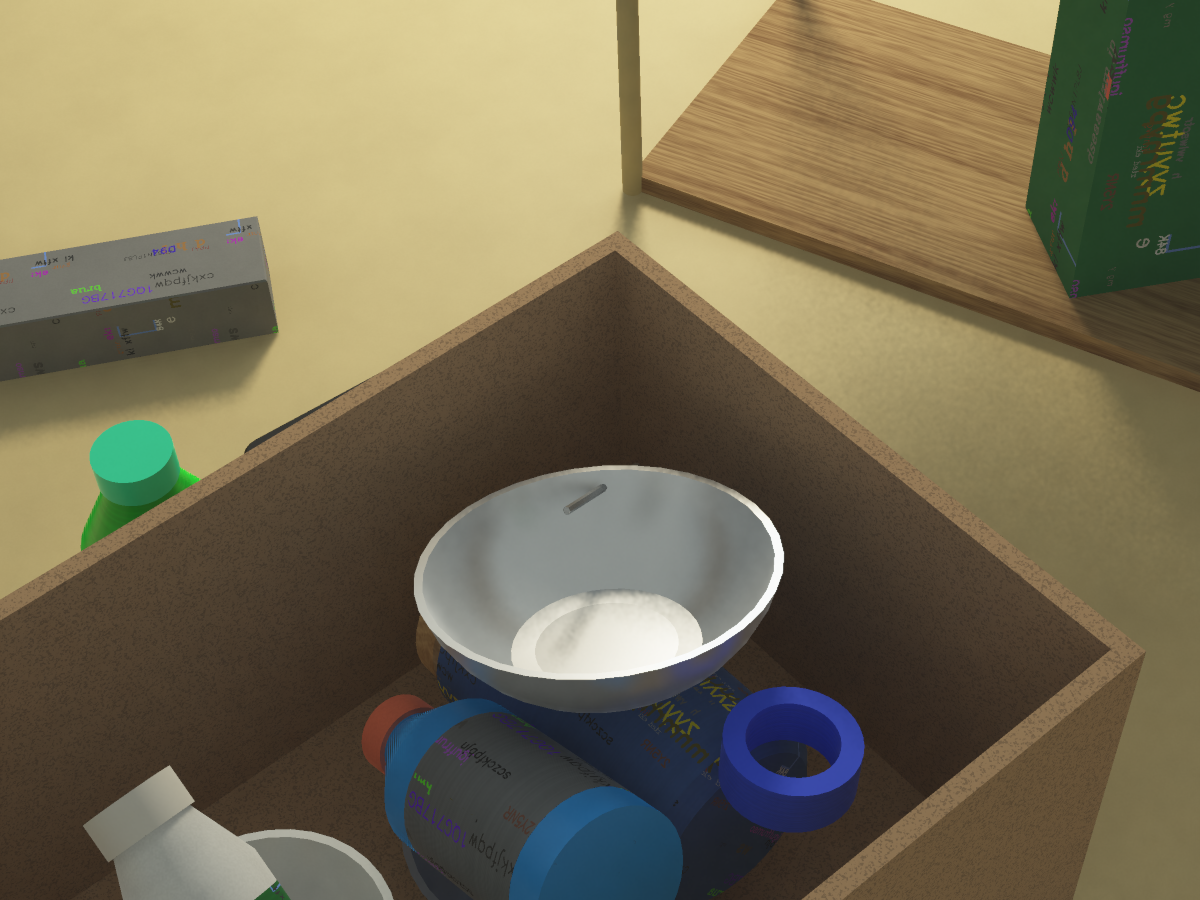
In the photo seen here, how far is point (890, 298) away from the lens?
980 mm

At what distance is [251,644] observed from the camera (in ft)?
2.486

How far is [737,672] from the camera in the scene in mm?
836

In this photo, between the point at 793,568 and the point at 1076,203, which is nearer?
the point at 793,568

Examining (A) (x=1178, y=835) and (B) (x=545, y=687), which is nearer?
(B) (x=545, y=687)

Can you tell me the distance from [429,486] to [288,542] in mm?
65

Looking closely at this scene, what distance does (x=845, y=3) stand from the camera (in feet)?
3.664

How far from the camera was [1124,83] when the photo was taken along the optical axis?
863 millimetres

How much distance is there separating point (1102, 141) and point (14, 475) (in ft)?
1.688

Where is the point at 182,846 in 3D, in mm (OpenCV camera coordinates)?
(-120, 114, 578)

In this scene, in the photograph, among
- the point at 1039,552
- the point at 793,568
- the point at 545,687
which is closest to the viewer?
the point at 545,687

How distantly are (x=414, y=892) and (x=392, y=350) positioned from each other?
0.294m

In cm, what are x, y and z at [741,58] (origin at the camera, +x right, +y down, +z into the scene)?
(7.7, -21.2, 108.8)

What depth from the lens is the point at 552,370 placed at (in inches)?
30.80

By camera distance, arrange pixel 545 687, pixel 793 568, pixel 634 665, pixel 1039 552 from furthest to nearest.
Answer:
1. pixel 1039 552
2. pixel 793 568
3. pixel 634 665
4. pixel 545 687

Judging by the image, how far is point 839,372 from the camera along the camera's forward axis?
0.949 meters

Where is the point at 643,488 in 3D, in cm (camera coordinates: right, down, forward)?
(1.6, 1.4, 74.1)

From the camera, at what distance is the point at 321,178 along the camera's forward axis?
3.452ft

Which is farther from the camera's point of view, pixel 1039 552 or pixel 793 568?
pixel 1039 552

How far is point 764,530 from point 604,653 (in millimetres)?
71

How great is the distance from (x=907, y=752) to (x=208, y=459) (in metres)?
0.351

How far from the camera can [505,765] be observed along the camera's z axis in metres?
0.663

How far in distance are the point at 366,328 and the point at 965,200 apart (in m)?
0.306
